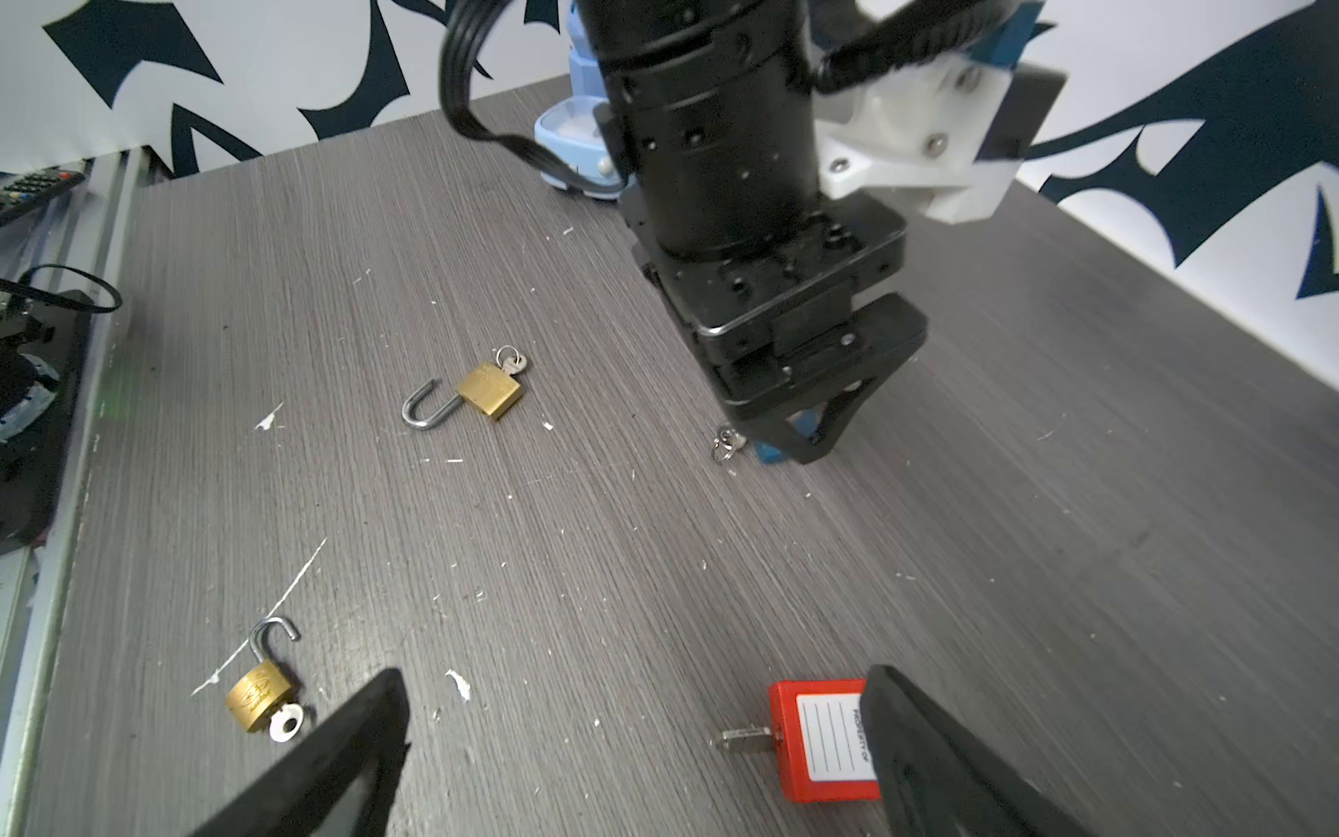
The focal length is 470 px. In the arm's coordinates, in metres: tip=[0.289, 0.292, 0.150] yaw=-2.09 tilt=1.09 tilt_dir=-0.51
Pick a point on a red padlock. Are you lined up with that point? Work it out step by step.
Red padlock: at (819, 740)
Spot straight below the gripper: (642, 740)
Gap right in the image ~ 0.070 m
Gap up in the image ~ -0.002 m
Image right, in the arm's axes = (cos(yaw), sin(yaw)) = (cos(-2.09), sin(-2.09)) = (-0.496, -0.868)
Image up, in the arm's axes = (-sin(yaw), cos(yaw)) = (0.868, -0.496)
Move = gap right * image right + gap up * image up = 0.070 * (-0.496, -0.868) + (-0.002) * (0.868, -0.496) = (-0.036, -0.060) m
New position = tip + move = (0.289, 0.292) + (-0.036, -0.060) = (0.253, 0.232) m
Distance to move = sqrt((-0.036)**2 + (-0.060)**2) = 0.070 m
Lined up (within 0.02 m)? 0.070 >= 0.02, so no
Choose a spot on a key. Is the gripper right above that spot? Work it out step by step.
Key: at (742, 740)
Spot straight below the gripper: (642, 740)
Gap right in the image ~ 0.043 m
Gap up in the image ~ -0.001 m
Image right, in the arm's axes = (cos(yaw), sin(yaw)) = (cos(-2.09), sin(-2.09)) = (-0.496, -0.868)
Image up, in the arm's axes = (-sin(yaw), cos(yaw)) = (0.868, -0.496)
Move = gap right * image right + gap up * image up = 0.043 * (-0.496, -0.868) + (-0.001) * (0.868, -0.496) = (-0.022, -0.037) m
New position = tip + move = (0.289, 0.292) + (-0.022, -0.037) = (0.267, 0.255) m
Distance to move = sqrt((-0.022)**2 + (-0.037)**2) = 0.043 m
Lined up (within 0.02 m)? 0.043 >= 0.02, so no
